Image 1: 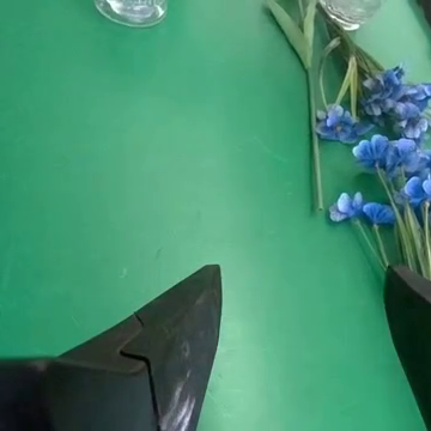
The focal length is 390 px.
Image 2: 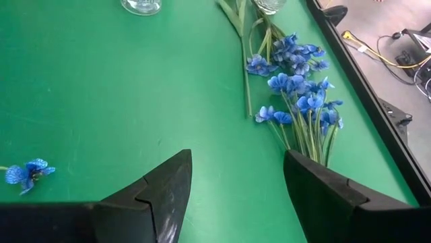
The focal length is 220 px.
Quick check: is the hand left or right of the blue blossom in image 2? right
